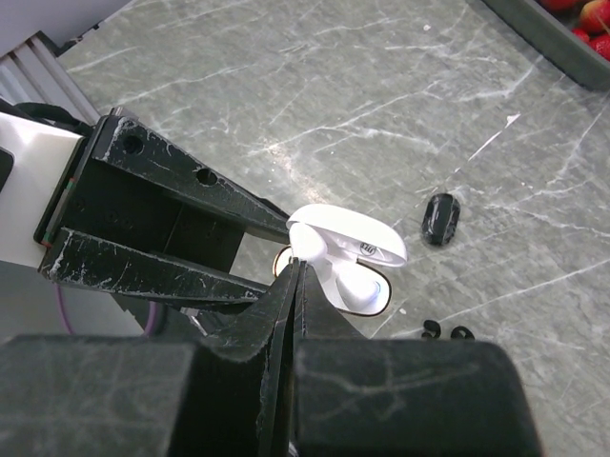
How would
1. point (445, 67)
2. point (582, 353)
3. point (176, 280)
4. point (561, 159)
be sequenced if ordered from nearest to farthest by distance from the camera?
point (176, 280) < point (582, 353) < point (561, 159) < point (445, 67)

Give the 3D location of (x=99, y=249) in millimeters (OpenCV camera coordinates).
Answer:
(-86, 9, 150)

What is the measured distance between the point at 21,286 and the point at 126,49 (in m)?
0.36

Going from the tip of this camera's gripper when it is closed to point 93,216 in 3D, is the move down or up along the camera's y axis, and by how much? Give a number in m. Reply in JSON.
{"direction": "up", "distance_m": 0.023}

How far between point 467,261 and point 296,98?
0.31 metres

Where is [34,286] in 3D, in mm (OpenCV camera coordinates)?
(-353, 76, 472)

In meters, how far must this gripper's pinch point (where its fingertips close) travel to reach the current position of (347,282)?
0.02

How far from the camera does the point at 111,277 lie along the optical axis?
0.15 metres

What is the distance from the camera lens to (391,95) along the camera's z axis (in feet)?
1.68

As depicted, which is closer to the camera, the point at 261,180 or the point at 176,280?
the point at 176,280

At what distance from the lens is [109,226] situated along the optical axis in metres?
0.16

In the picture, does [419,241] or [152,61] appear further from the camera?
[152,61]

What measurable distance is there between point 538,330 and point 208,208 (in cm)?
43.8

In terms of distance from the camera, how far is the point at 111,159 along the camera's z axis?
149 millimetres

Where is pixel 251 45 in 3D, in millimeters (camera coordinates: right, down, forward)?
(-87, -260, 535)

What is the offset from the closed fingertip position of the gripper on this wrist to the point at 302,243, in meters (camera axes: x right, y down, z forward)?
(0.002, -0.012, 0.000)

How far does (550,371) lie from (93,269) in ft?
1.59

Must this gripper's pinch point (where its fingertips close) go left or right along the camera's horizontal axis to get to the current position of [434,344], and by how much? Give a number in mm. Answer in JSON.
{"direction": "right", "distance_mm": 16}

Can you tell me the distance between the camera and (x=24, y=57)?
0.54 m

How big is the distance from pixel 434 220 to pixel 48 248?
1.281ft

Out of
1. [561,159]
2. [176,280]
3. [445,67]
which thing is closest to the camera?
[176,280]

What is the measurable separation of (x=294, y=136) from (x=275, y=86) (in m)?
0.08

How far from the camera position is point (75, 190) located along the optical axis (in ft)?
0.50

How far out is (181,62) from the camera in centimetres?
53.3

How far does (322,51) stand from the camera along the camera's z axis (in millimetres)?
528

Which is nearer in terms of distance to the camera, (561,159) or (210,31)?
(561,159)

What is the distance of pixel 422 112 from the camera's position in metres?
0.50
